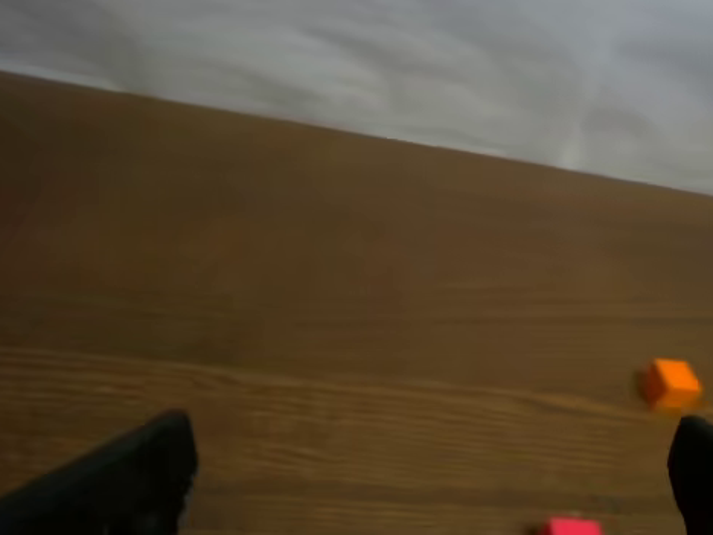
**How far are the gripper fingertips from the orange cube near (672, 387)? Give it in centimeters.**
30.7

